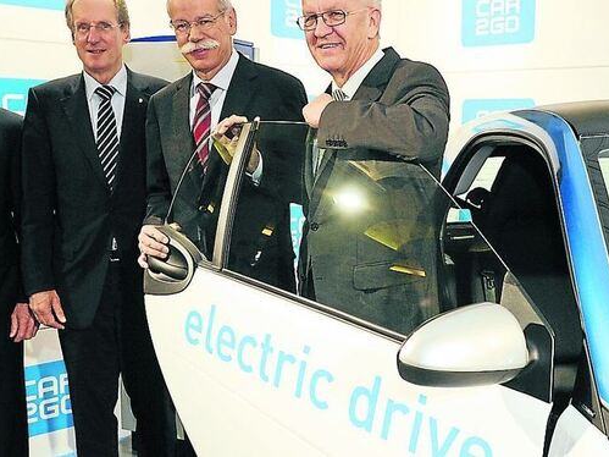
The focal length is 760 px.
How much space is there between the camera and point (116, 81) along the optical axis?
263cm

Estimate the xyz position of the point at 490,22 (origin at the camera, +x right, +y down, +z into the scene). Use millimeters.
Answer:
(1242, -1380, 5189)

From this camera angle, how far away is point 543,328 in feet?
3.83

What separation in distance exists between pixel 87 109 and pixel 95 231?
0.42m

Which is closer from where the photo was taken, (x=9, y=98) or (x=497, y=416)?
(x=497, y=416)

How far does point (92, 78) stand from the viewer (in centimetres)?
262

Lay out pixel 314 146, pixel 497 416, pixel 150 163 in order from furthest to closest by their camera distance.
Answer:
pixel 150 163
pixel 314 146
pixel 497 416

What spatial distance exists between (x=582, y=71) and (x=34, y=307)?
357 centimetres

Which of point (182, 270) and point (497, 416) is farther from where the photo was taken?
point (182, 270)

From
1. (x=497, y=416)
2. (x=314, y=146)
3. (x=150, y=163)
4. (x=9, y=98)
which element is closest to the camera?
(x=497, y=416)

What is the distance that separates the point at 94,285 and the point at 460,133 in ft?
4.31

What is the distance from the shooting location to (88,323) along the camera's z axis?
258 centimetres

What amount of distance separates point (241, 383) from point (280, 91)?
43.8 inches

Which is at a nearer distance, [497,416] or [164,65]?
[497,416]

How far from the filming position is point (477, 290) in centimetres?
133

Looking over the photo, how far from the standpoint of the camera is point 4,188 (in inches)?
103

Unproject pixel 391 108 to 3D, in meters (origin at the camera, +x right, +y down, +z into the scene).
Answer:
(0.19, -0.26, 1.66)

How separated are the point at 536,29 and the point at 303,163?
364 cm

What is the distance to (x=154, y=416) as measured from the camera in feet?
8.85

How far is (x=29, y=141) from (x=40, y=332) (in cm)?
122

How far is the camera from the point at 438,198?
1.38 meters

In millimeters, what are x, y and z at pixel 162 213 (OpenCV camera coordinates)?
(-445, -48, 2382)

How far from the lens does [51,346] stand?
138 inches
